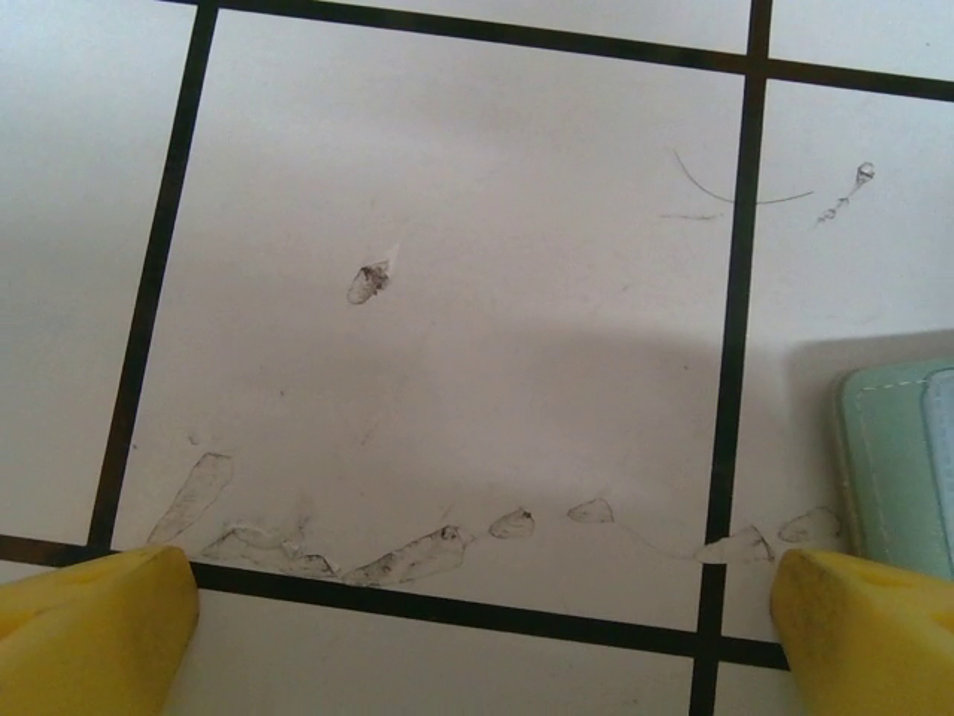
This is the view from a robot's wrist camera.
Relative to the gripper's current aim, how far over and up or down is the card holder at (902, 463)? Move 68 mm to the right and 15 mm up.
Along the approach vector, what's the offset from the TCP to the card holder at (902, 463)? Something like 9 mm.
